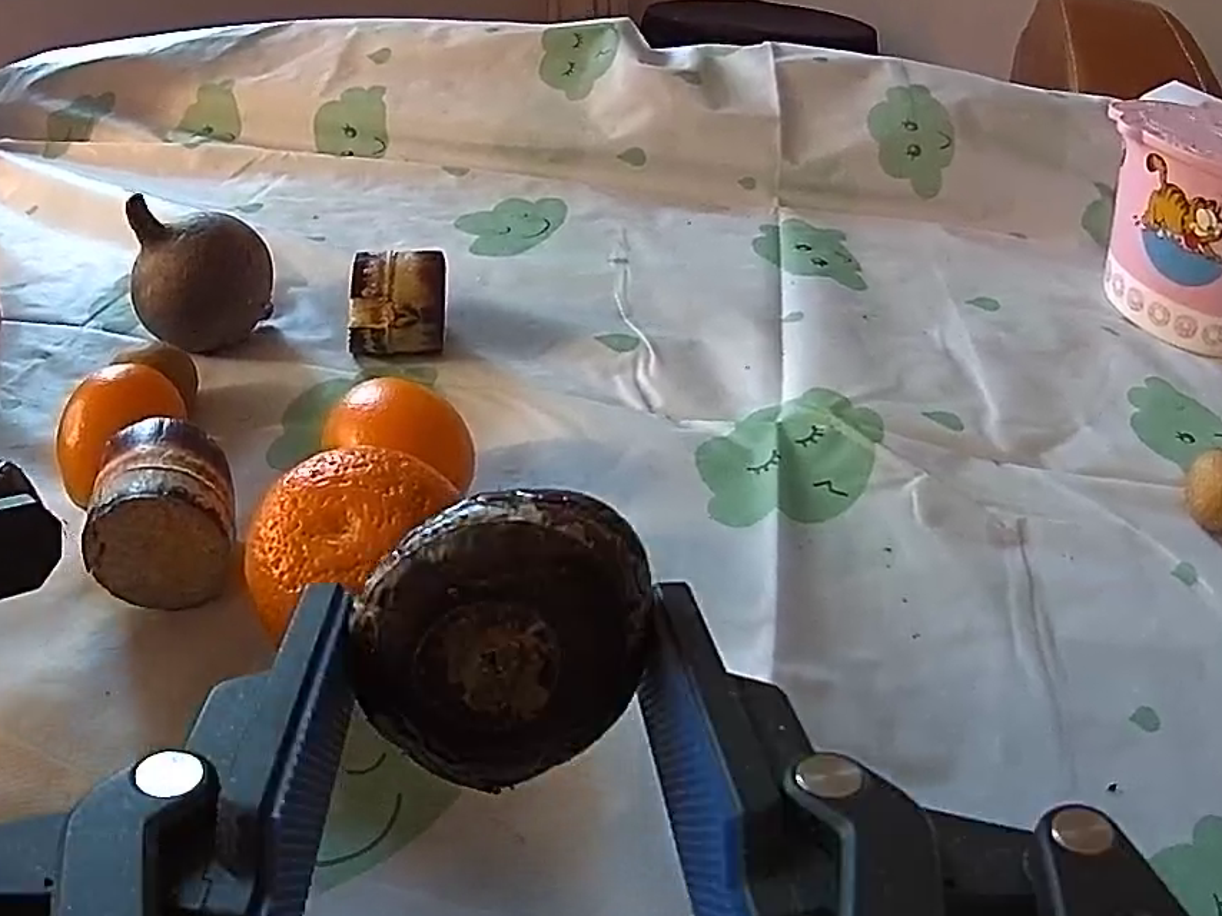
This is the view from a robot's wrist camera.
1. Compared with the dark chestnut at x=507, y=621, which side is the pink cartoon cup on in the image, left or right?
Right
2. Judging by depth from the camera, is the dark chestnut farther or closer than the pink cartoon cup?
Closer
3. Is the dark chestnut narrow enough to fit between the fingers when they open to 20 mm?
No
